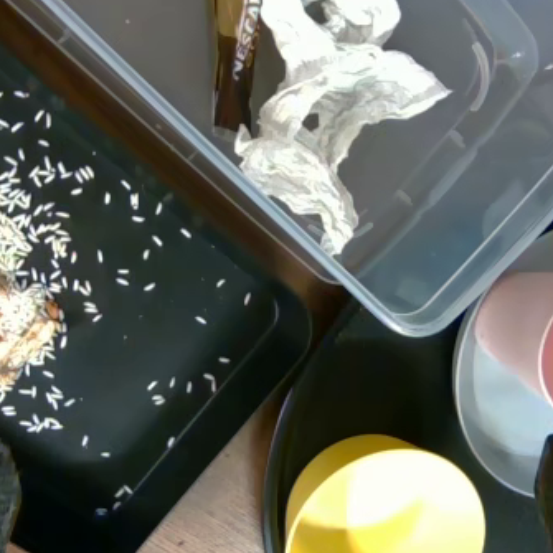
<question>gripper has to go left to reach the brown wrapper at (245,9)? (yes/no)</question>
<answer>Yes.</answer>
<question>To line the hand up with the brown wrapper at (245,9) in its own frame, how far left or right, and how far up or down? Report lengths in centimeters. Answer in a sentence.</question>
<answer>In the gripper's frame, pointing the fingers straight at the brown wrapper at (245,9) calls for a shift of 1.8 centimeters left and 7.5 centimeters up.</answer>
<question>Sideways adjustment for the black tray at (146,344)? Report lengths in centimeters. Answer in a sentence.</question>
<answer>Relative to the jaws, the side-to-side position of the black tray at (146,344) is 7.7 centimeters left.</answer>
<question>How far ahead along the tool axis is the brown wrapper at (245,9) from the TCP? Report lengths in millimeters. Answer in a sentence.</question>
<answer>Only counting the approach direction, the brown wrapper at (245,9) is forward of the fingertip plane by 206 millimeters.</answer>
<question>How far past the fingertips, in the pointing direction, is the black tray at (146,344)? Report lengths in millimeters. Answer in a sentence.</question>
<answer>Depth-wise, along the approach, the black tray at (146,344) lies in front of the fingers by 184 millimeters.</answer>
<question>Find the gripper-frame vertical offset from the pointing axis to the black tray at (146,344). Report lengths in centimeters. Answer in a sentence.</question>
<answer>The up/down move of the end effector in its own frame that lines it up with the black tray at (146,344) is 9.5 centimeters down.</answer>
